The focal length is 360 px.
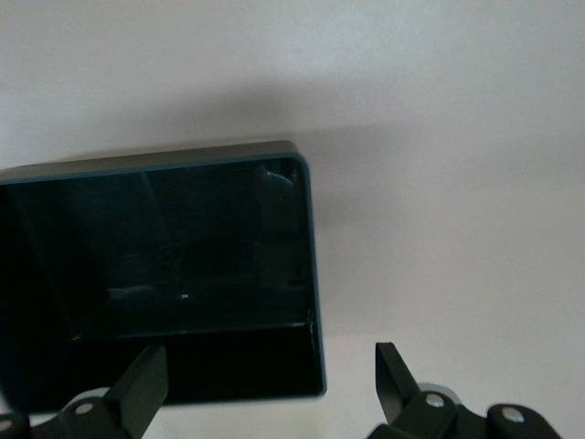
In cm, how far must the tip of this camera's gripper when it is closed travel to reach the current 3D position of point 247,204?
21.9

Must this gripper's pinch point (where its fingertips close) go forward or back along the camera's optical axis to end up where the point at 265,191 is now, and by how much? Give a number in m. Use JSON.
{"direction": "forward", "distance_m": 0.196}

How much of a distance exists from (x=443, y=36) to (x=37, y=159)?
415mm

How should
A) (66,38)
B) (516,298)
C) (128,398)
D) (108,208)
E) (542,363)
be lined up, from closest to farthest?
(128,398)
(66,38)
(108,208)
(516,298)
(542,363)

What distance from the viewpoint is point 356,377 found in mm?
470

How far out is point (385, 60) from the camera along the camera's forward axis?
0.32 meters

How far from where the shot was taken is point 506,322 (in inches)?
17.01

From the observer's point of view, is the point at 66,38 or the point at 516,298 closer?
the point at 66,38

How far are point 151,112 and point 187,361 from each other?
10.16 inches

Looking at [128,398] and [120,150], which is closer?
[128,398]

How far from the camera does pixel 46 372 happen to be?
353 mm

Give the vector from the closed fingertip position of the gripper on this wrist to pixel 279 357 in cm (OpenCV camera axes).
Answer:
(-0.6, 8.4, 20.8)

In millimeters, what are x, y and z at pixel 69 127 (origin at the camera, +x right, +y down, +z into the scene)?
(-224, -93, 348)

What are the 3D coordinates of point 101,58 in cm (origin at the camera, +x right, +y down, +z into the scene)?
(-17.8, -15.0, 32.4)

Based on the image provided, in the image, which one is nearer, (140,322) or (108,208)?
(108,208)

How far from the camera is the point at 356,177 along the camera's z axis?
1.196ft

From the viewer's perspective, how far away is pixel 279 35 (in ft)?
1.03

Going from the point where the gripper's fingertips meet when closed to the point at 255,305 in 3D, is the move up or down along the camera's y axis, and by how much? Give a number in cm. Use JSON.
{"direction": "down", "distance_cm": 3.8}

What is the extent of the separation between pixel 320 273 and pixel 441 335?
0.18 metres

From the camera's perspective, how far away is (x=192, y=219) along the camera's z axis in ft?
1.23

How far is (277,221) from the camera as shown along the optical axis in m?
0.37

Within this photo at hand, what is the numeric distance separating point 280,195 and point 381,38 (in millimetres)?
172

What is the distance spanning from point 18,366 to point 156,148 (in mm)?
241

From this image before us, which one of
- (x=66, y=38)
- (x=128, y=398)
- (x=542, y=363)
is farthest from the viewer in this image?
(x=542, y=363)

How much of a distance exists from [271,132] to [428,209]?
184 millimetres

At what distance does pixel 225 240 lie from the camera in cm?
38.3

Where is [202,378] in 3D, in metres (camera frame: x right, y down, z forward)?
(-0.092, 0.157, 0.351)
